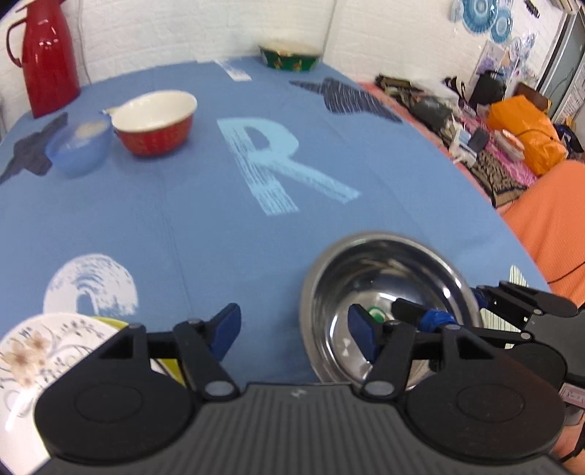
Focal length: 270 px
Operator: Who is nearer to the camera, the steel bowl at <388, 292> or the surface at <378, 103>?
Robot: Going with the steel bowl at <388, 292>.
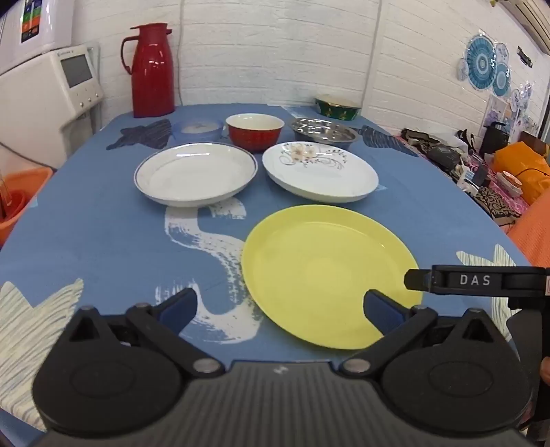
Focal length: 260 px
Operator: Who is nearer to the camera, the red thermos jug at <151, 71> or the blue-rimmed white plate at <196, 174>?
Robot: Going with the blue-rimmed white plate.
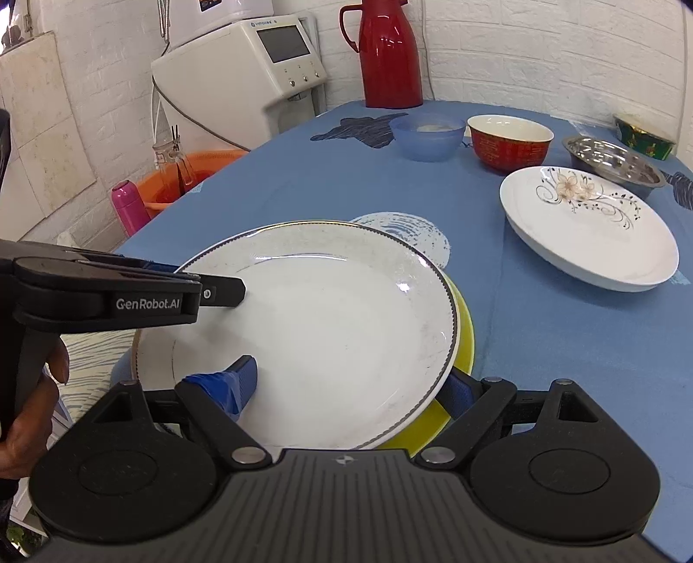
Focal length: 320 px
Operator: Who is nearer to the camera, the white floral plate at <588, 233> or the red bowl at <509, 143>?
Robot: Going with the white floral plate.
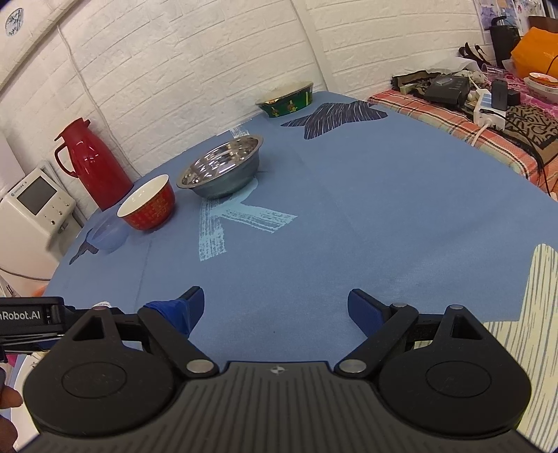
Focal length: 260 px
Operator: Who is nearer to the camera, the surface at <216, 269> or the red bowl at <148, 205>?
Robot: Going with the surface at <216, 269>.
